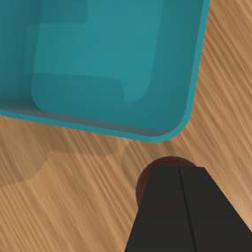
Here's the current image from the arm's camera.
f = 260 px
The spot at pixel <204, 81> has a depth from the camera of 16 cm.
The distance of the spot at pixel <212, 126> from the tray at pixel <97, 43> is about 10 cm.
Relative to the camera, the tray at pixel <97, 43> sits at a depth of 17 cm.
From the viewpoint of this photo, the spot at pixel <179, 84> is 16 cm away.
